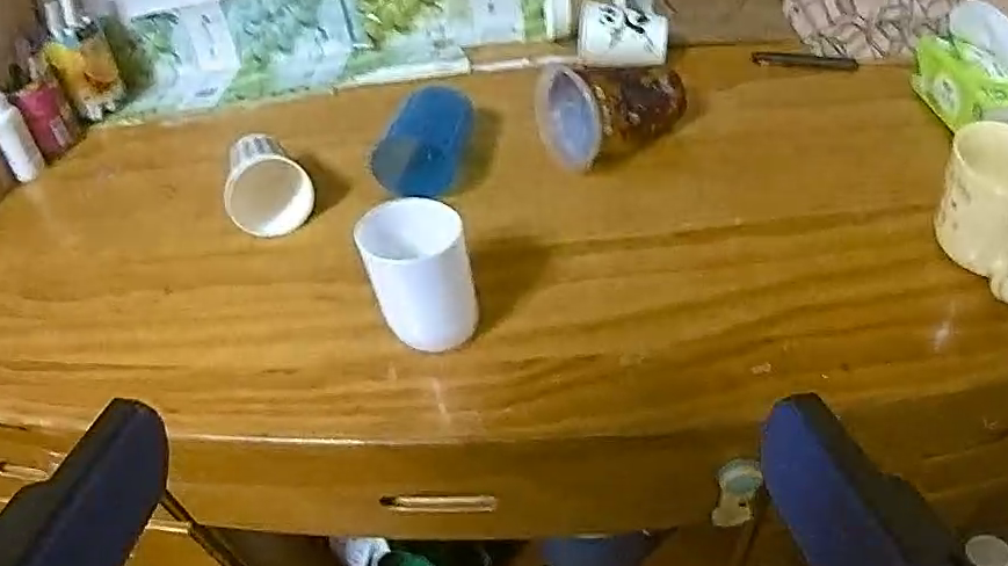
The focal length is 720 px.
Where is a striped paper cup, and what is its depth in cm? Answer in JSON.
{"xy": [269, 186], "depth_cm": 58.6}
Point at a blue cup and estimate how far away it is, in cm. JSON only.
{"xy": [423, 139], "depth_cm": 56.9}
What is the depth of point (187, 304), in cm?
54.3
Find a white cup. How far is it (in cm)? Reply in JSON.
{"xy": [418, 273], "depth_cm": 42.0}
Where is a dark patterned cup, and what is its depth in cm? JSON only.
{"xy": [609, 110], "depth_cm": 55.6}
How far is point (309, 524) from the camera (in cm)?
53.4
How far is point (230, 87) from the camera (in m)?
0.846
